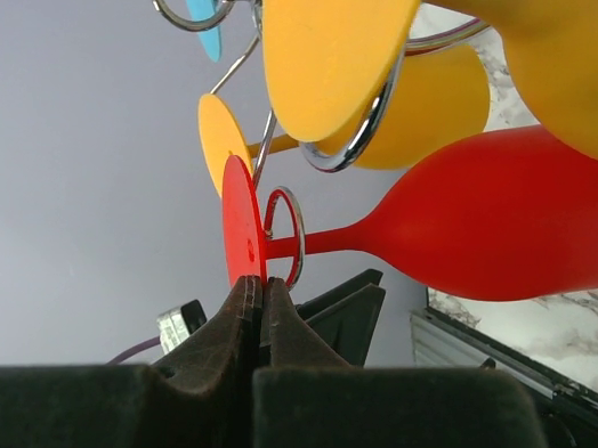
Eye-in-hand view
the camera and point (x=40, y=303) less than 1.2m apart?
Yep
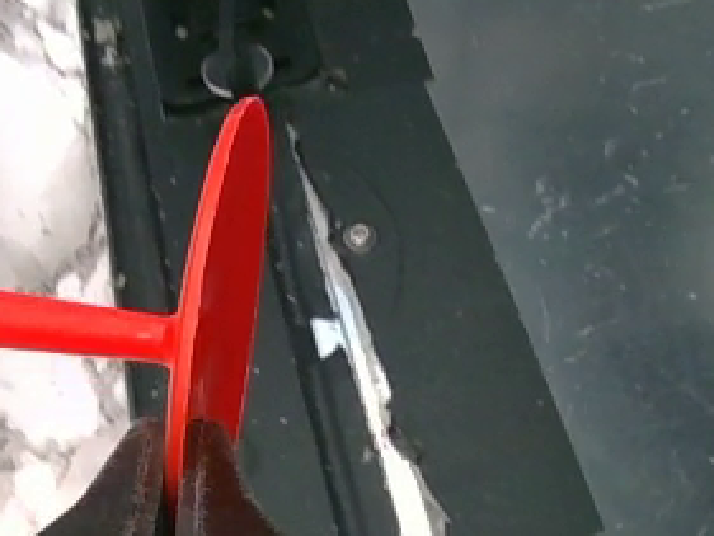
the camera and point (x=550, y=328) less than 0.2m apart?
Nope
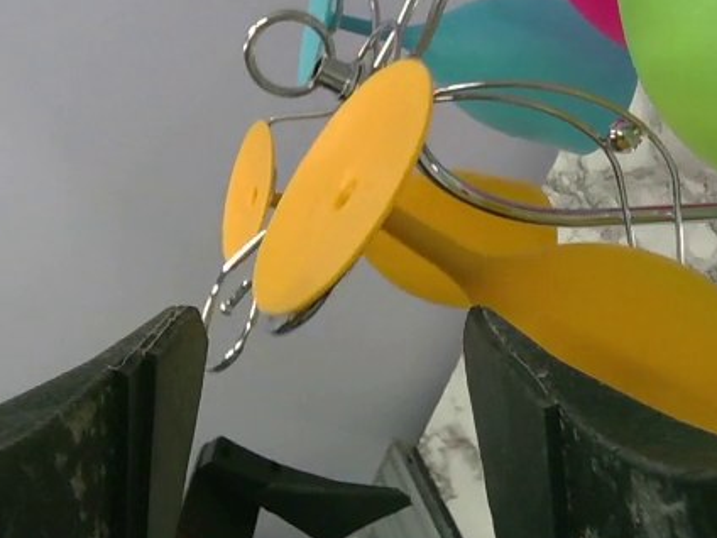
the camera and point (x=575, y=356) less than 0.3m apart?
Yep
